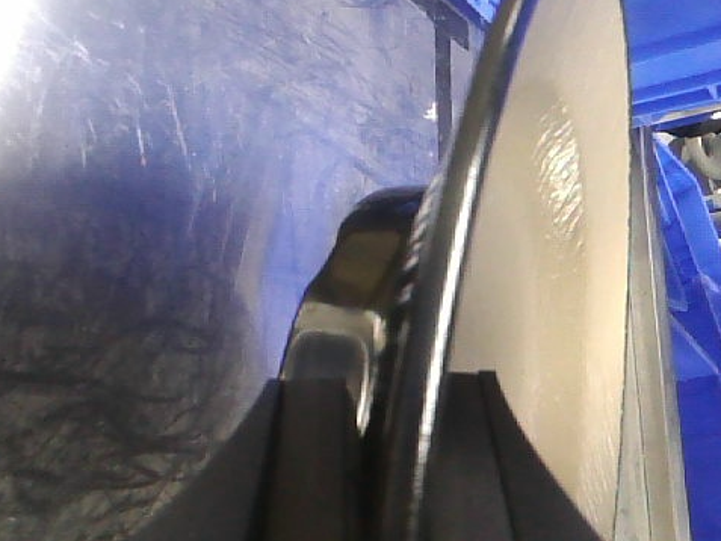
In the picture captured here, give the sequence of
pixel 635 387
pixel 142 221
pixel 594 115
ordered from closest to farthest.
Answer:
pixel 594 115, pixel 142 221, pixel 635 387

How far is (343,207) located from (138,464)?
142 millimetres

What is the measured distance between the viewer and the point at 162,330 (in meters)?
0.233

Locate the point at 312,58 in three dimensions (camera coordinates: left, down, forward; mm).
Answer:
(20, -90, 314)

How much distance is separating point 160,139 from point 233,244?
0.044 meters

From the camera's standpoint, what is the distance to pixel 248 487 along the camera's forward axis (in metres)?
0.083

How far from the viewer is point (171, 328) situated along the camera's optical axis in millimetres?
236

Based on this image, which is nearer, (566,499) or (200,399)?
(566,499)

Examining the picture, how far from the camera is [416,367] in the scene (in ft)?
0.273

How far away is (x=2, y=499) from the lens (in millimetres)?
193

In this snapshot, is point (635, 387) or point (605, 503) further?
point (635, 387)

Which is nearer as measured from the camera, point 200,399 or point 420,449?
point 420,449

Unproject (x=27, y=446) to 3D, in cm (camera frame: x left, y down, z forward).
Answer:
(8.6, 4.6, 19.8)

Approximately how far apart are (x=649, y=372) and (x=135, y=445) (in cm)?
46.3

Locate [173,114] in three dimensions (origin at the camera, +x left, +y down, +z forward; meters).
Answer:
(0.062, -0.052, 0.246)

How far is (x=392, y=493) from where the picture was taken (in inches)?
3.16

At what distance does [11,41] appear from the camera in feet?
0.655

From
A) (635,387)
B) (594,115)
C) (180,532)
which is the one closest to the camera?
(180,532)

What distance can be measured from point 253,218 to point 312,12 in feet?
0.344

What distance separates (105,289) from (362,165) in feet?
0.493

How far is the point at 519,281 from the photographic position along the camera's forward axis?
0.607 ft

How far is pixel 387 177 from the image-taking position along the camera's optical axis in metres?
0.351

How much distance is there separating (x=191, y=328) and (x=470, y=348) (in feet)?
0.365
